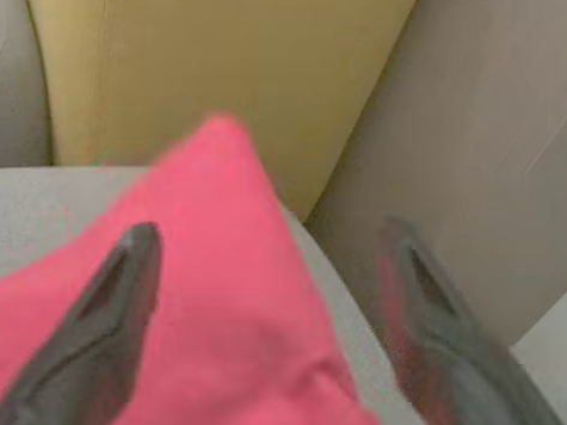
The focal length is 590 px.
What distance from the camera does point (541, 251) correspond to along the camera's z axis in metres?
0.57

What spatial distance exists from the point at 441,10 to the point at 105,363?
1.706 feet

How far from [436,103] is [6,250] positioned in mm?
391

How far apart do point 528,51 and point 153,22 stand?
29.1 cm

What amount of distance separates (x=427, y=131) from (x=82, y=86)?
0.32 m

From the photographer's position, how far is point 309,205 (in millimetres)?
686

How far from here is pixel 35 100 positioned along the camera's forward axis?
1.803 feet

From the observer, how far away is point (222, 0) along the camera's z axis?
1.463 ft

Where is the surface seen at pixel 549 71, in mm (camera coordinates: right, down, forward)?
(200, -107, 446)

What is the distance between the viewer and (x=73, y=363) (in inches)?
3.03

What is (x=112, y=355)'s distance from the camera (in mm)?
82

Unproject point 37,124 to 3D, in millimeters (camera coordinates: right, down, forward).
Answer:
(-238, -85, 556)

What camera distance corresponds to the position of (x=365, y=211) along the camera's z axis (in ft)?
2.14

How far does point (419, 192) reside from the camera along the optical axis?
57.8cm

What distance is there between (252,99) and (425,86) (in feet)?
0.54

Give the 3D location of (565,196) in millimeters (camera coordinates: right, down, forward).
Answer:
(246, -14, 522)

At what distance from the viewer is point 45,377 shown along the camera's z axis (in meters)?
0.07
